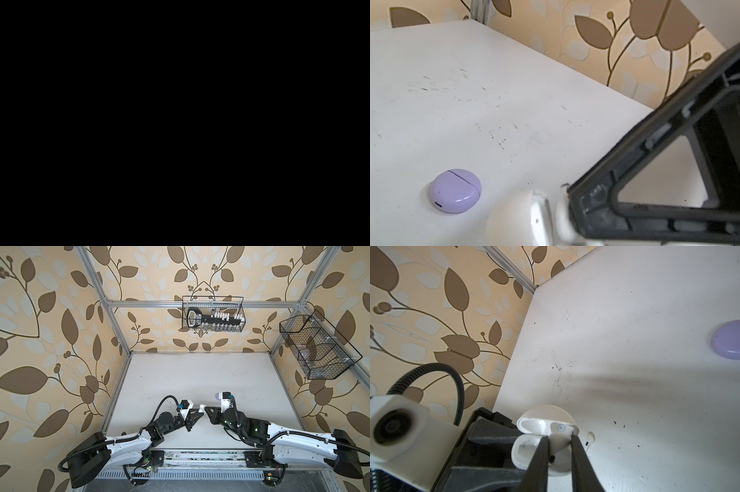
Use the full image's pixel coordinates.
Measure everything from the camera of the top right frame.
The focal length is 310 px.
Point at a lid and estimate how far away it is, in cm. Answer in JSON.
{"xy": [513, 231], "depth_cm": 8.5}
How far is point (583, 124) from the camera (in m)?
0.53
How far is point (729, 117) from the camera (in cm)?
10.6
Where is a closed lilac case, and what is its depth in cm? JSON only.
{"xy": [455, 192], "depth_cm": 31.3}
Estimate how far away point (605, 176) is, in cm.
10.4
